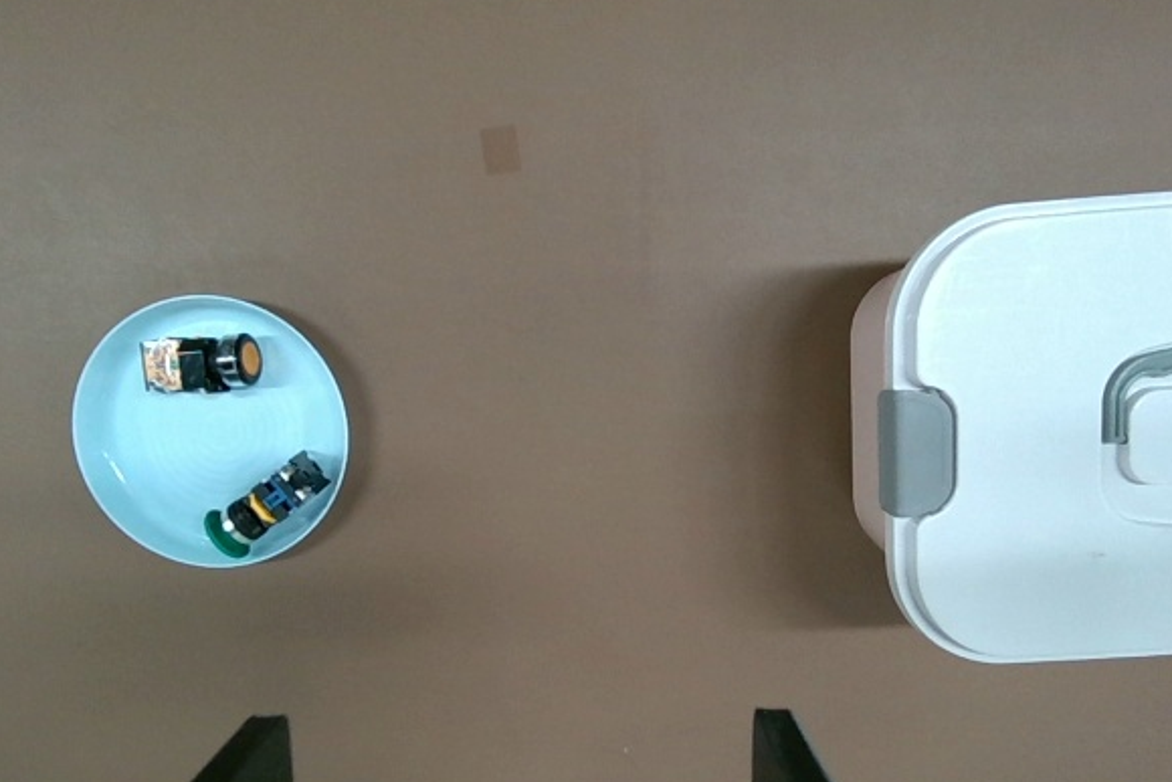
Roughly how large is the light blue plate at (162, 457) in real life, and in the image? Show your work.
Actual span ≈ 18.4 cm
Edge pixels: (110, 331), (309, 530)
Span in the image = √((309 − 110)² + (530 − 331)²) = 281 px
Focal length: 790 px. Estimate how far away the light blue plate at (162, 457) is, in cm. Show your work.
Distance from the camera = focal length × actual span / span in the image = 790 × 18.4 / 281 = 51.7 cm
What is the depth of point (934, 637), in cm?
40.6
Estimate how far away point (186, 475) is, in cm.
54.3
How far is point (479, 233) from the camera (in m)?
0.53
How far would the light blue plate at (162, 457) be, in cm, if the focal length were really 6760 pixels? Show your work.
Distance from the camera = focal length × actual span / span in the image = 6760 × 18.4 / 281 = 442.6 cm
